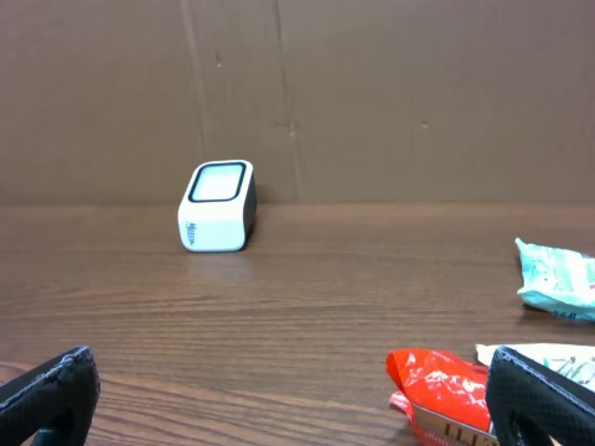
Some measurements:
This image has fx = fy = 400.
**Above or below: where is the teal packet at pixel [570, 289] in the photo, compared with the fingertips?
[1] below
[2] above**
[2]

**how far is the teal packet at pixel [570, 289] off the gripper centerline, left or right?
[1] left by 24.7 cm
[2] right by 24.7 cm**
[2]

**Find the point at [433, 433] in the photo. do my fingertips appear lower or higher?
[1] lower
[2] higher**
[2]

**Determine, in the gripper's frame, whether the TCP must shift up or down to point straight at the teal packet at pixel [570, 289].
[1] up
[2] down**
[2]

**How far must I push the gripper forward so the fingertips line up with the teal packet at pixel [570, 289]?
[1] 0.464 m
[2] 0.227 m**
[2]

